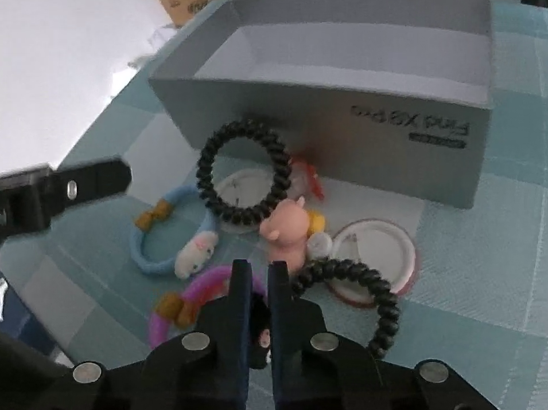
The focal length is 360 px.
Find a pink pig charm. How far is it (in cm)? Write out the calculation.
Position in the image: (284, 230)
Endpoints: (261, 235), (307, 235)
Apparent size = 307 − 261 = 46 px
True size ≈ 2.0 cm
Distance = focal length × true size / apparent size = 360 × 2.0 / 46 = 15.7 cm
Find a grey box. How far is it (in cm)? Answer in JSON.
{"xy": [405, 129], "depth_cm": 13.0}
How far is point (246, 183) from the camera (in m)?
0.201
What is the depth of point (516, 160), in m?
0.149
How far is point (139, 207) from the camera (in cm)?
22.1
